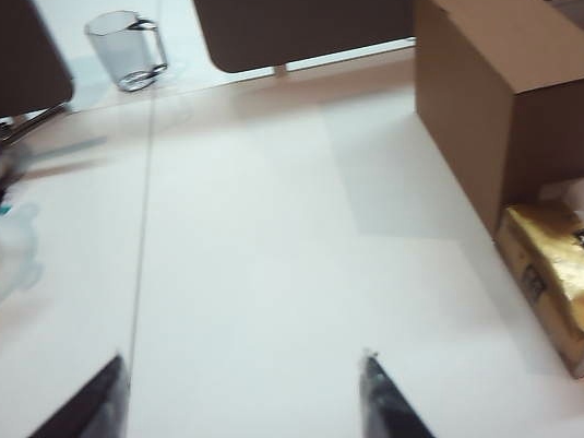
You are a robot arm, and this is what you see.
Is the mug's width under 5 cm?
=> no
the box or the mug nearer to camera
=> The box sits closer.
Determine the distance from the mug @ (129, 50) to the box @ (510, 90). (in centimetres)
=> My estimate is 57.1 cm.
